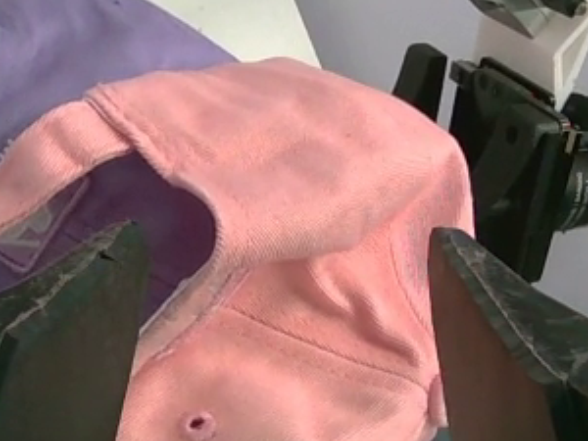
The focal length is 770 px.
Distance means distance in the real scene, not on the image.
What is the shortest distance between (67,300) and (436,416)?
0.136 metres

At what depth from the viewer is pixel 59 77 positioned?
21.4 centimetres

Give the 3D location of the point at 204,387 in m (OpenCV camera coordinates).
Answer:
(-0.022, 0.040, 0.192)

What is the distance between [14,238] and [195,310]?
0.177 feet

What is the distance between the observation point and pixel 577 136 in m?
0.295

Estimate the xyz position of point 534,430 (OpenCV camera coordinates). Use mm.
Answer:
(24, 21, 79)

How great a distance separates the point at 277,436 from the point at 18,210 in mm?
81

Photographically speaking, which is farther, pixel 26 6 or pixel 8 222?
pixel 26 6

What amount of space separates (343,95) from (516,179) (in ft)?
0.342

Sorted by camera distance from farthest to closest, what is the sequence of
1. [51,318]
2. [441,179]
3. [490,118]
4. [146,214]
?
[490,118], [441,179], [146,214], [51,318]

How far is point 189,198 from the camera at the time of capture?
0.196 m

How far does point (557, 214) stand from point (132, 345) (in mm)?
224

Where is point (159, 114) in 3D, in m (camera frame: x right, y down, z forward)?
(-0.033, -0.026, 0.189)

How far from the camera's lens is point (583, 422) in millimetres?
65

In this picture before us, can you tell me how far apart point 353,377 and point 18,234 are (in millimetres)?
94

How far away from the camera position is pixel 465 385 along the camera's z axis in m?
0.114

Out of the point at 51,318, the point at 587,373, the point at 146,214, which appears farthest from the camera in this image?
the point at 146,214

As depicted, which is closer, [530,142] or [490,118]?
[530,142]

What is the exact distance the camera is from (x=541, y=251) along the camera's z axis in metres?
0.324

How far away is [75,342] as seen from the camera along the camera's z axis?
0.358 ft

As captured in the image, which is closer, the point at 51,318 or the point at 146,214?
the point at 51,318

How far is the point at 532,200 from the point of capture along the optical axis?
29.8 centimetres

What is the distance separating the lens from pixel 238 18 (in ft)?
2.401
